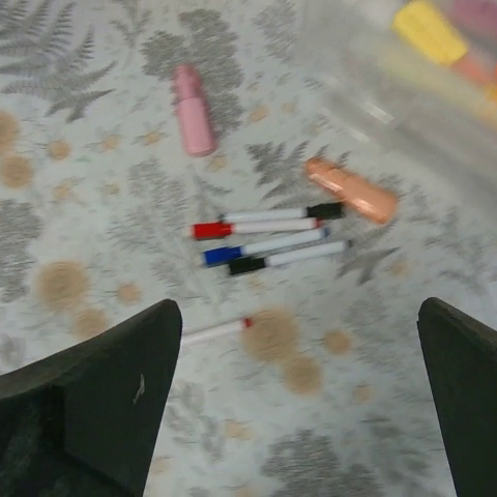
Q1. How far across, left or right, is the pink highlighter @ (192, 109) from the jaws?
A1. Left by 3.6 in

Q2. Report the distance the red marker @ (207, 230) lies ahead of the fingertips along the gripper's heading.
A2. Approximately 6.5 in

Q3. You're trying to reach the red marker @ (207, 230). Move left or right?
A3. Left

Q4. How far should the end effector advance along its axis to be level with the pink highlighter @ (192, 109)?
A4. Approximately 10.1 in

